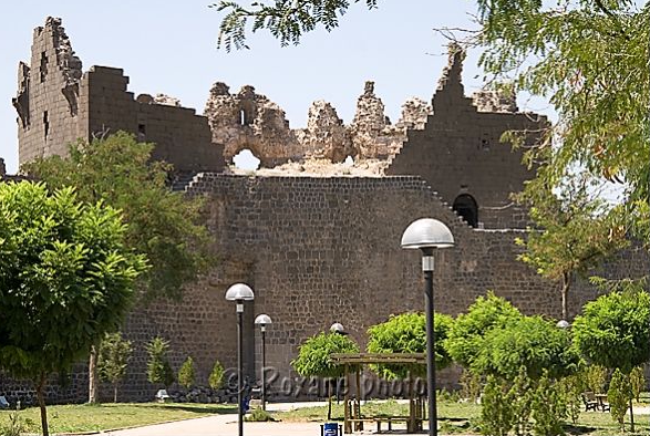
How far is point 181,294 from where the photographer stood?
25.8 meters

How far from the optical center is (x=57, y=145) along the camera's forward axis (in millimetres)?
30081

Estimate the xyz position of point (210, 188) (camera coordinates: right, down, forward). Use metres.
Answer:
(-2.71, -0.70, 29.06)

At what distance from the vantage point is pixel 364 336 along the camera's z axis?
99.3 ft

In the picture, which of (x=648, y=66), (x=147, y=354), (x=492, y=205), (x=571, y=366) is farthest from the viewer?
(x=492, y=205)

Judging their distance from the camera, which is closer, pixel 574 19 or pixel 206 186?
pixel 574 19

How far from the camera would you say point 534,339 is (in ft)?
61.0

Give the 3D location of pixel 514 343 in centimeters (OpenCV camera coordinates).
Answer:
(290, 193, 1875)

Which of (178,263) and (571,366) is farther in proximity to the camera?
(178,263)

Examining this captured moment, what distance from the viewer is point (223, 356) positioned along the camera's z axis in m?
29.4

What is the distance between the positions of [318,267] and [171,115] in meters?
5.18

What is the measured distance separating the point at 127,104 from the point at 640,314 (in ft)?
46.9

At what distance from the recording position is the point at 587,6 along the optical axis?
10695 millimetres

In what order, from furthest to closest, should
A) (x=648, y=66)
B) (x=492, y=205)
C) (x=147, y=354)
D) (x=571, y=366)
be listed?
1. (x=492, y=205)
2. (x=147, y=354)
3. (x=571, y=366)
4. (x=648, y=66)

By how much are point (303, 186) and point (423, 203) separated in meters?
3.06

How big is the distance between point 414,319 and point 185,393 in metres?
7.22

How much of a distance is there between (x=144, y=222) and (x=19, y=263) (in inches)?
406

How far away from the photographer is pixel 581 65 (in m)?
10.4

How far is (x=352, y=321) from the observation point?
3020cm

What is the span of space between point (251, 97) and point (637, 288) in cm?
2364

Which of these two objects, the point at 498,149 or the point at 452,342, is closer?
the point at 452,342

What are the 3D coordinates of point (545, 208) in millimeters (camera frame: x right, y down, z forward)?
(5354, -229, 29716)

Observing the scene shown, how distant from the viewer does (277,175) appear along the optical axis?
31999mm
